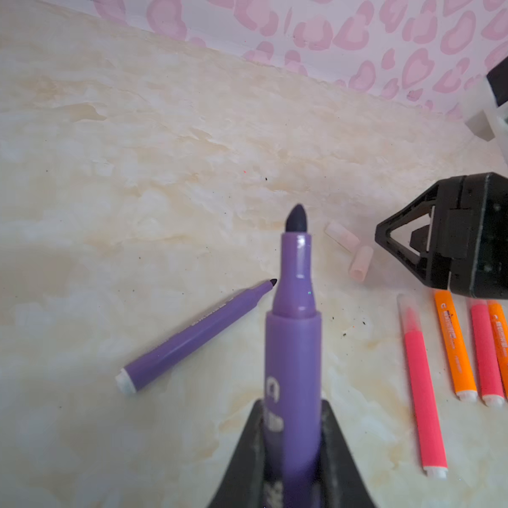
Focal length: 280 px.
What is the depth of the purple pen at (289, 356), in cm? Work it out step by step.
Physical size ≈ 1.3 cm
Edge pixels: (265, 356), (321, 356)
Size in the image = 321 − 265 = 56 px
Distance from the camera = focal length × physical size / size in the image = 280 × 1.3 / 56 = 6.5 cm
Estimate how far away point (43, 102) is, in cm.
27.2
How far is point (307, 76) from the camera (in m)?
0.527
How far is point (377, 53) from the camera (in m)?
0.568
